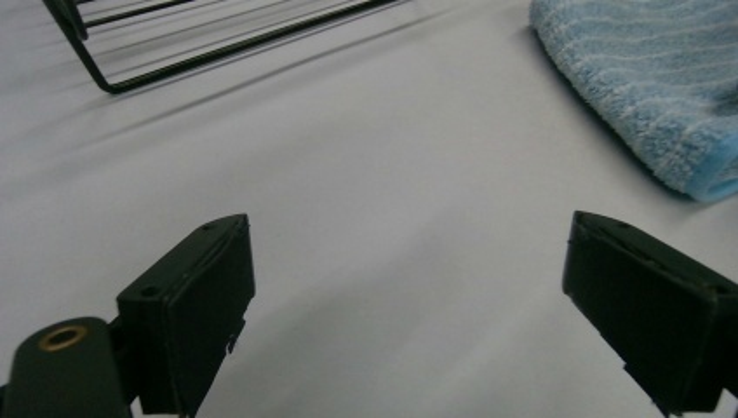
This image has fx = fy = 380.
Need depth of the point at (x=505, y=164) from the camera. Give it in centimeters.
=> 17.9 centimeters.
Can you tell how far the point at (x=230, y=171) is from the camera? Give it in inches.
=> 6.3 inches.
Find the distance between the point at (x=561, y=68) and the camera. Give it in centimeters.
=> 21.6 centimeters.
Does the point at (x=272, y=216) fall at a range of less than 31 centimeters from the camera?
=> Yes.
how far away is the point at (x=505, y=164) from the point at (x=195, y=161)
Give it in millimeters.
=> 140 millimeters.
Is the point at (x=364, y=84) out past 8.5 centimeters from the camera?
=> Yes.
